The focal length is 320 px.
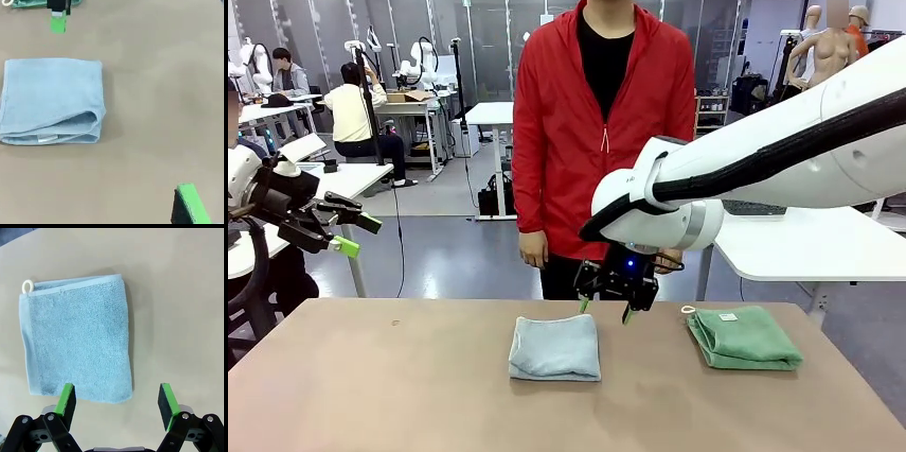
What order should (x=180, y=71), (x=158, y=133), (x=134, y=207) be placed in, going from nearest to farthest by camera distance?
(x=134, y=207)
(x=158, y=133)
(x=180, y=71)

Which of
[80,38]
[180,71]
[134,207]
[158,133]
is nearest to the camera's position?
[134,207]

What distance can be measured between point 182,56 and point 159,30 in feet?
0.29

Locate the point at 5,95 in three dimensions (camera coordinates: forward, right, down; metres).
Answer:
(0.545, -0.186, -0.029)

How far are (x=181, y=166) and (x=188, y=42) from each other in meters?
0.30

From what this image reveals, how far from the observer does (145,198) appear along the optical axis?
0.45 meters

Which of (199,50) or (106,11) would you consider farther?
(106,11)

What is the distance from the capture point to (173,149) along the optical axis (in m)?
0.50

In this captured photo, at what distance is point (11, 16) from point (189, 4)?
427mm

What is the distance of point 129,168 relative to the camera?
47.4 cm

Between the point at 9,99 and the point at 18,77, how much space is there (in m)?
0.05

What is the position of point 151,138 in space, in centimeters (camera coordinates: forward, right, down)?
(51.0, 6.3, 4.2)

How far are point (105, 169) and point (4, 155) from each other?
0.16 meters

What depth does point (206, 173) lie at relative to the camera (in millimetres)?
474

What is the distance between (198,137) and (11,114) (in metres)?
0.31

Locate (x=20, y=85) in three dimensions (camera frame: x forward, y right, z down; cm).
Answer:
(56.1, -16.3, -4.7)

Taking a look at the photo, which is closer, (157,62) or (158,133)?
(158,133)

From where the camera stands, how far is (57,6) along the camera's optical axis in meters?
0.46

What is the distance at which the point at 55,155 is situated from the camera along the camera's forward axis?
481 mm

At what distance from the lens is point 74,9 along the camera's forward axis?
2.353 ft

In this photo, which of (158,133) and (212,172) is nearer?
(212,172)

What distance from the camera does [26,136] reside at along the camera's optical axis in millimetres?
500

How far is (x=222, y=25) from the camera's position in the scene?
0.71 m
